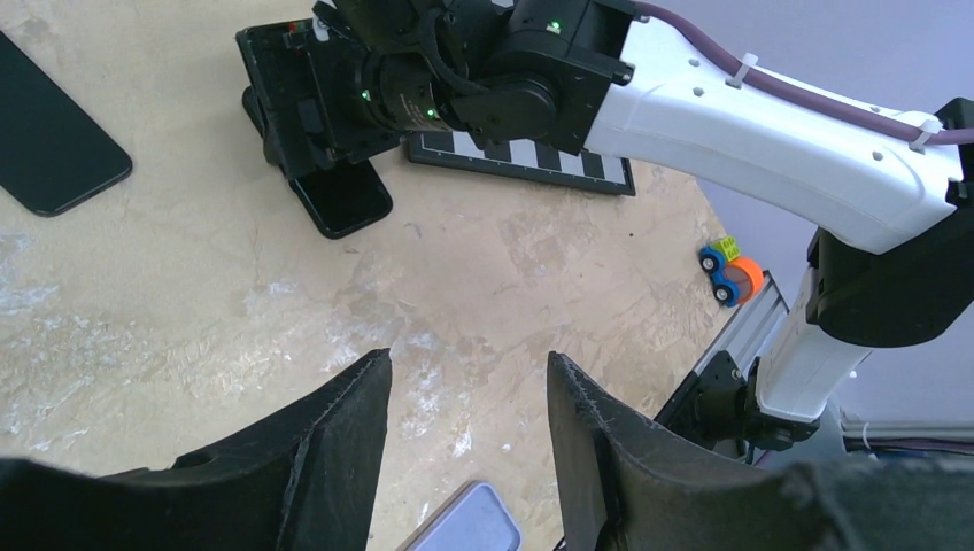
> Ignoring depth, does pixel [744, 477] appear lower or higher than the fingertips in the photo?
Lower
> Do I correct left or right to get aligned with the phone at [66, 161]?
Left
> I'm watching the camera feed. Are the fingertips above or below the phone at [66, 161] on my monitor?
Below
